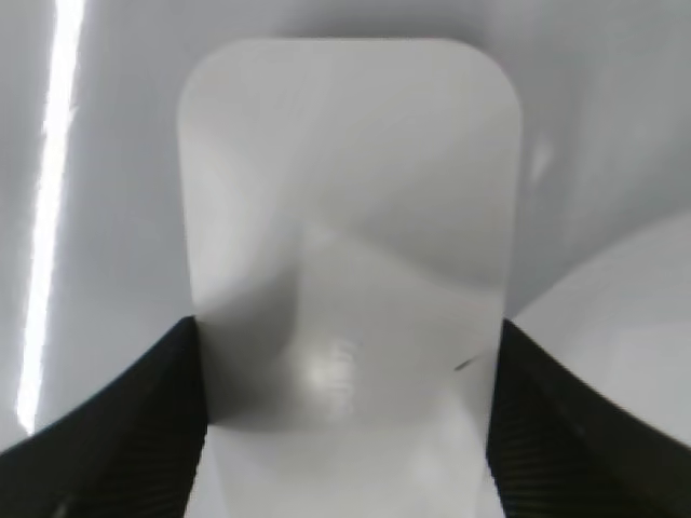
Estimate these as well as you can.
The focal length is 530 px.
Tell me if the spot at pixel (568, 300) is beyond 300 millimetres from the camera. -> nope
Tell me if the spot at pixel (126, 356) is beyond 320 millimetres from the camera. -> nope
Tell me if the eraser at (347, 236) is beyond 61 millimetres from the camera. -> yep
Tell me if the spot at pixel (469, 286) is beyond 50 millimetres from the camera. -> yep
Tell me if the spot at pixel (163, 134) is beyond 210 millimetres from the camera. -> nope
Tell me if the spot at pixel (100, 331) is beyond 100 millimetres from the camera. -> yep
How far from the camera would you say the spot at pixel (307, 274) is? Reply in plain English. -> Roughly 102 millimetres from the viewpoint.
